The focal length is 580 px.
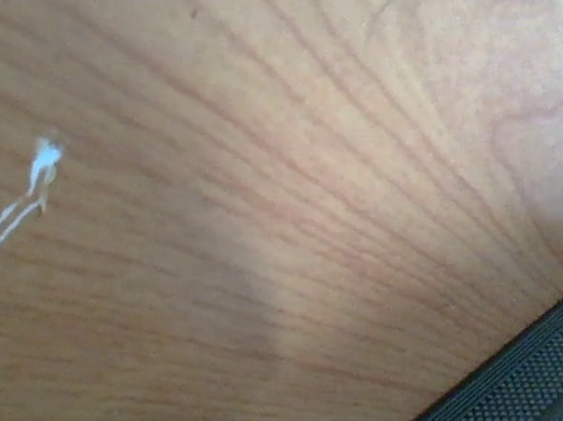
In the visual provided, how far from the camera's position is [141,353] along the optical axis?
0.273 ft

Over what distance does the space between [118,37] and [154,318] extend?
0.039 m

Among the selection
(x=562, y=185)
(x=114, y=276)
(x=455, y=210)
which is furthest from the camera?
(x=562, y=185)

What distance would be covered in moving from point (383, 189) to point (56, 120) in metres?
0.062

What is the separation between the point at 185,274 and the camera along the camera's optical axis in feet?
0.275

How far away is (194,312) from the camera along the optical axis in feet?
0.287

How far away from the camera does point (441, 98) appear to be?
4.35 inches

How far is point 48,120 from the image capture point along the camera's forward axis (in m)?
0.064

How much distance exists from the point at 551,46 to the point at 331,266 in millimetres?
73

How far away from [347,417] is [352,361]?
0.65 inches

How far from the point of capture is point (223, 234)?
0.283 ft

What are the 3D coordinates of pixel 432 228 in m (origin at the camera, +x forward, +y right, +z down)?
(0.125, 0.032, 0.004)

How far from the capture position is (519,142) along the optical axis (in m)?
0.137

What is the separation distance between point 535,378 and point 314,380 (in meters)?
0.082

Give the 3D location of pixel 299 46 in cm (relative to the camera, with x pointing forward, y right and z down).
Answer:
(8.4, 0.2, -2.3)

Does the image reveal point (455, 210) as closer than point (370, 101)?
No

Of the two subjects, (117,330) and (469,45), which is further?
(469,45)

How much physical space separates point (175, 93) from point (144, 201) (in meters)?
0.014

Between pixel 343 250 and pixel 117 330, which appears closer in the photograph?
pixel 117 330

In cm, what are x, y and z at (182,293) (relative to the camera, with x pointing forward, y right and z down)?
(8.5, -1.5, 1.2)

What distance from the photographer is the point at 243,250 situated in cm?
9.0

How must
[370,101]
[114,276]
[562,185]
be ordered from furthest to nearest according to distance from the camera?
[562,185] > [370,101] > [114,276]

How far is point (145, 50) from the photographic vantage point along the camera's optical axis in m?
0.069
